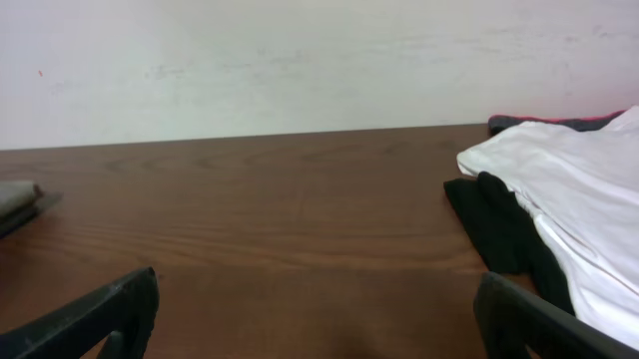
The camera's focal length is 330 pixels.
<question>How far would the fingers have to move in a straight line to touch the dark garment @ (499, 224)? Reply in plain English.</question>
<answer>Distance is 0.293 m.</answer>
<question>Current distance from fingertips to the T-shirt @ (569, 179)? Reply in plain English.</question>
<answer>Something like 0.395 m.</answer>
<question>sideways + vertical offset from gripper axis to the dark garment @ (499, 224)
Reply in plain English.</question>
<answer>Shift 0.182 m to the right and 0.106 m down.</answer>
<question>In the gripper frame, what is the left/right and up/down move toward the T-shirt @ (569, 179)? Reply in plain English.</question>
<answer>The sideways and vertical offset from the gripper's axis to the T-shirt @ (569, 179) is 0.285 m to the right and 0.082 m down.</answer>
